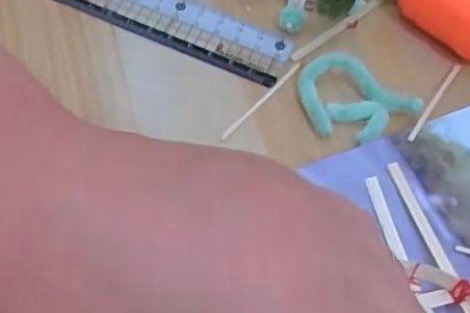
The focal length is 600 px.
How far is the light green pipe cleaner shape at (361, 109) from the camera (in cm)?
25.1
